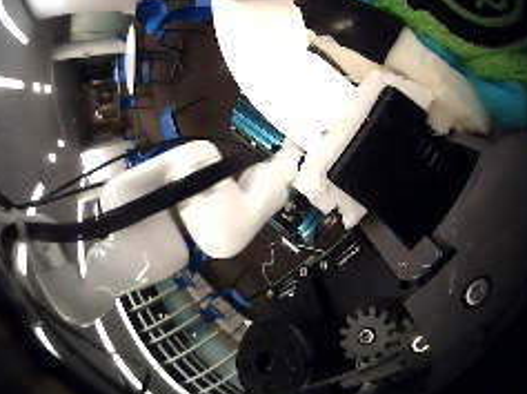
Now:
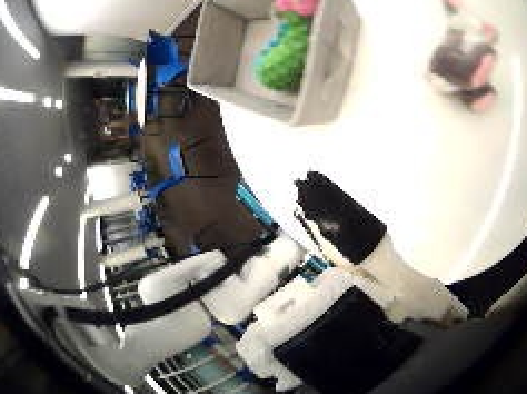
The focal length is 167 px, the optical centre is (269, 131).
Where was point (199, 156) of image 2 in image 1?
[191, 121]
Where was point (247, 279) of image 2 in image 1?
[250, 190]
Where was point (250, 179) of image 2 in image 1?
[249, 91]
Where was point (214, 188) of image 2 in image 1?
hidden
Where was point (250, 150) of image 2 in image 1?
[247, 53]
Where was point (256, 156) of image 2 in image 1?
[254, 58]
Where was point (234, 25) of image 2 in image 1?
out of view
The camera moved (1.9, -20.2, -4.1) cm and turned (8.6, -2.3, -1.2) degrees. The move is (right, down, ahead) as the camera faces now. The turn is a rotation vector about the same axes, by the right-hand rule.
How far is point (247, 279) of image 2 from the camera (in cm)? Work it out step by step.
Same point in image 1: (250, 190)
Lens distortion: too large to triangulate
Estimated depth ≈ 29.2 cm
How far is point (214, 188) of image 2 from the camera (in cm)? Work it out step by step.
Same point in image 1: hidden, so can't triangulate
Estimated depth ≈ 227.3 cm
